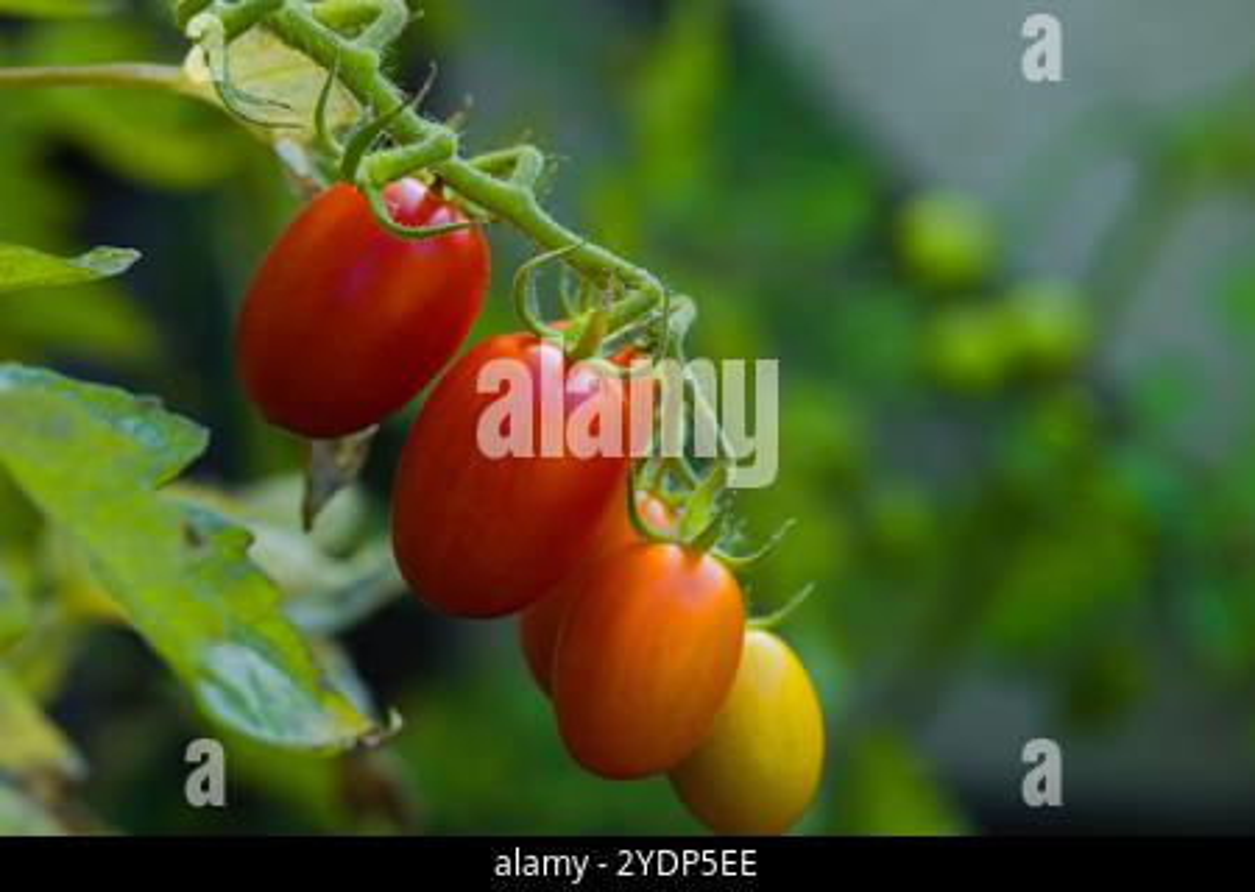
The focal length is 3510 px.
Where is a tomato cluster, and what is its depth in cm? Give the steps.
Location: (534, 511)
Edge pixels: (288, 232), (796, 818)
Apparent size = √((796 − 288)² + (818 − 232)²) = 776 px
Actual size ≈ 11.2 cm
Distance = focal length × actual size ÷ apparent size = 3510 × 11.2 ÷ 776 = 50.7 cm
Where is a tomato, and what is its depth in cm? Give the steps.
Location: (506, 494)
Edge pixels: (450, 611), (556, 347)
Apparent size = √((556 − 450)² + (611 − 347)²) = 284 px
Actual size ≈ 4.1 cm
Distance = focal length × actual size ÷ apparent size = 3510 × 4.1 ÷ 284 = 50.7 cm
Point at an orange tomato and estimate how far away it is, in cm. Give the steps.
Location: (645, 656)
Edge pixels: (603, 776), (684, 550)
Apparent size = √((684 − 603)² + (776 − 550)²) = 240 px
Actual size ≈ 3.5 cm
Distance = focal length × actual size ÷ apparent size = 3510 × 3.5 ÷ 240 = 51.2 cm
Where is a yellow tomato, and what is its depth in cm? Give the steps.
Location: (757, 748)
Edge pixels: (732, 832), (787, 645)
Apparent size = √((787 − 732)² + (832 − 645)²) = 195 px
Actual size ≈ 2.9 cm
Distance = focal length × actual size ÷ apparent size = 3510 × 2.9 ÷ 195 = 52.2 cm
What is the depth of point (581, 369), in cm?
50.2
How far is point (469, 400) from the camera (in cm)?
49.8
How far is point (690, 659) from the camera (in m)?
0.51
